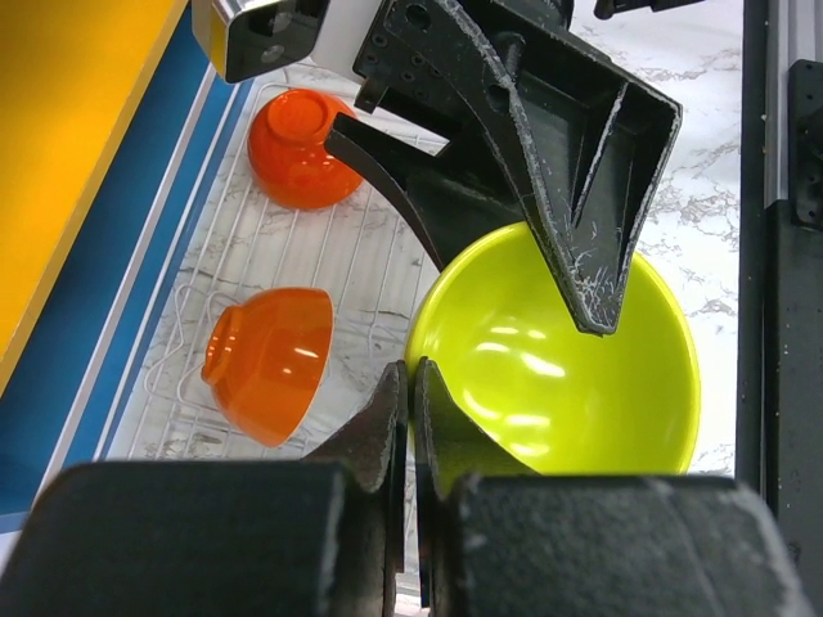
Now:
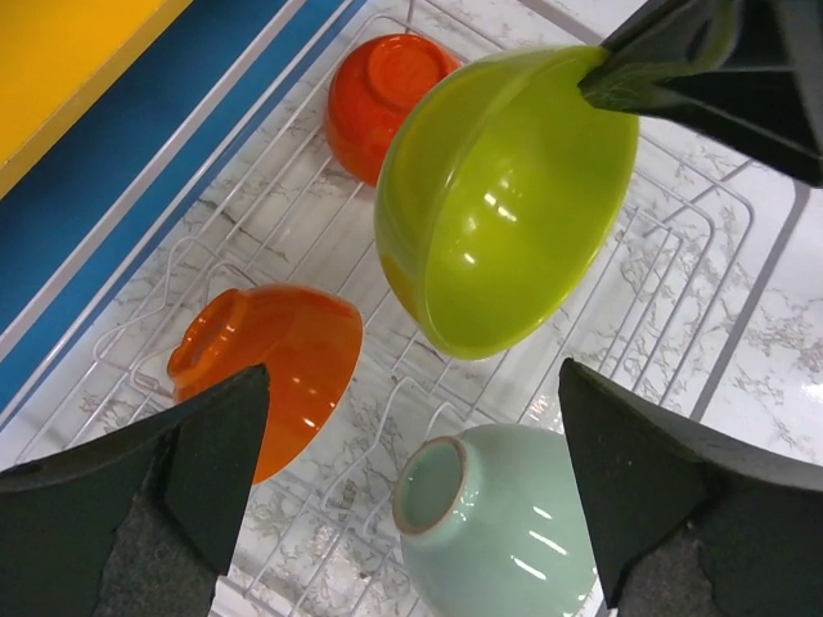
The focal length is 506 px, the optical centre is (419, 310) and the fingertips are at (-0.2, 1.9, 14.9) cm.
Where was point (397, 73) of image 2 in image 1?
[292, 119]
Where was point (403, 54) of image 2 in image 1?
[290, 105]
